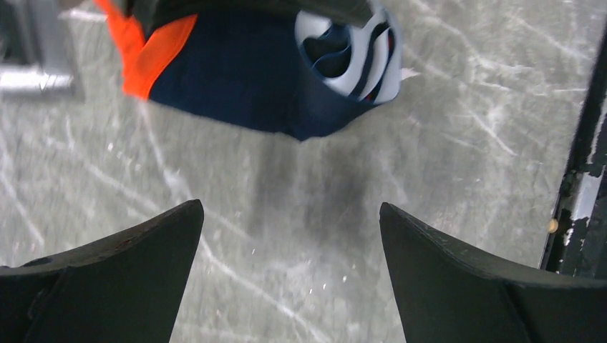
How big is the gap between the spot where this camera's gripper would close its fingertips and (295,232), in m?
0.08

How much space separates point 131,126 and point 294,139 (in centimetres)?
13.3

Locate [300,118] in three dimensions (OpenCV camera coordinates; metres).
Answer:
(-0.001, -0.036, 0.203)

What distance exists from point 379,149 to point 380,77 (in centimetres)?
5.7

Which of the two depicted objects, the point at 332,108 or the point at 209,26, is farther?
the point at 209,26

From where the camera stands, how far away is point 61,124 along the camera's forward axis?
255mm

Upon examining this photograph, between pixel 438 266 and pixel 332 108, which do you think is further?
pixel 332 108

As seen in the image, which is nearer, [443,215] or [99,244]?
[99,244]

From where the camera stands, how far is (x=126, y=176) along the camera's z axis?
245mm

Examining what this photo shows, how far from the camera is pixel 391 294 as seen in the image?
0.21 m

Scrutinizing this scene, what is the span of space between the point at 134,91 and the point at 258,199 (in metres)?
0.12

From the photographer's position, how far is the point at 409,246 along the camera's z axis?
10.8 cm

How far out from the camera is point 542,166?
19.7 centimetres

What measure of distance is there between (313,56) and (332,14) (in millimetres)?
26

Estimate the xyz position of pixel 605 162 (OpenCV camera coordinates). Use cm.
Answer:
(18.8, -0.7, 19.0)

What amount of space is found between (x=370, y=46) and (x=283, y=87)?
0.213 feet

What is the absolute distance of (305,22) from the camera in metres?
0.16

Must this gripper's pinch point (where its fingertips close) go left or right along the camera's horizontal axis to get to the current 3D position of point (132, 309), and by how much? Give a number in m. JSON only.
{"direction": "left", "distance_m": 0.044}

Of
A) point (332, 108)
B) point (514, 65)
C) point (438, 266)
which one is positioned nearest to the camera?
point (438, 266)

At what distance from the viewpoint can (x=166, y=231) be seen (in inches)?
4.38

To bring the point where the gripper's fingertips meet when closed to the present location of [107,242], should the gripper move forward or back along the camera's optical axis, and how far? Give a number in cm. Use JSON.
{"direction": "back", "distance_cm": 5.7}

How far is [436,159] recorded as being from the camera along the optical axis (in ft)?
0.68

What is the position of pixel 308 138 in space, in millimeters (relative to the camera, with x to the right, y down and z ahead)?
(4, -25, 217)

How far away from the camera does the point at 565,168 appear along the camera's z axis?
195 millimetres

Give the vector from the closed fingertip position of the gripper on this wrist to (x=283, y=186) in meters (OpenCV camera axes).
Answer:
(-0.008, -0.008, 0.075)

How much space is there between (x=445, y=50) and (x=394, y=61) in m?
0.06

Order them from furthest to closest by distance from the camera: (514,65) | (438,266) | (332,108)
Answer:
(514,65)
(332,108)
(438,266)
